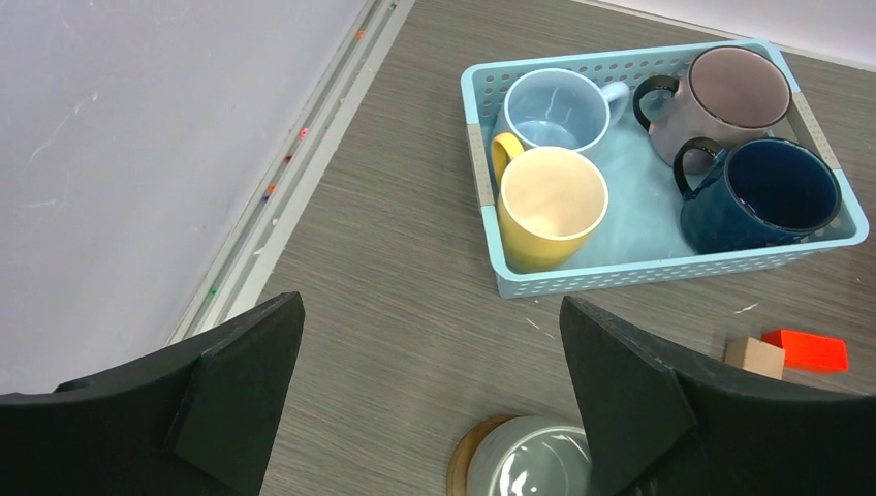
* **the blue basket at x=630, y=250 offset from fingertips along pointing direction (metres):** 0.188
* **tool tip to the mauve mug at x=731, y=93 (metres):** 0.386
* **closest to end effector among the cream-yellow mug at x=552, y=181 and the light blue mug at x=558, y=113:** cream-yellow mug
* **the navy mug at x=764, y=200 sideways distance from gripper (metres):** right 0.305
